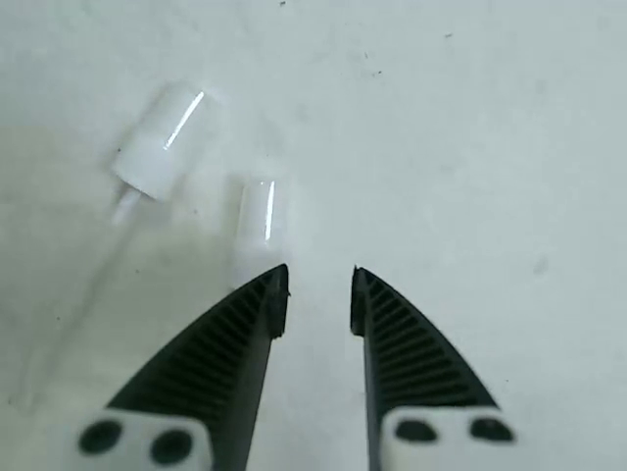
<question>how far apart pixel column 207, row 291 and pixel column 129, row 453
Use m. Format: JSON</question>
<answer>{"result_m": 0.113}</answer>
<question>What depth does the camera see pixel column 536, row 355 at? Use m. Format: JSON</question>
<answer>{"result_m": 0.193}</answer>
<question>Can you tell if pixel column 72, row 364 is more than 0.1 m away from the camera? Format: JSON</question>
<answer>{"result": true}</answer>
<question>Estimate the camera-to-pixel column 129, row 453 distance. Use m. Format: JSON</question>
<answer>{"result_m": 0.070}</answer>
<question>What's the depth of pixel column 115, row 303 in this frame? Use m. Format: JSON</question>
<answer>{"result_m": 0.179}</answer>
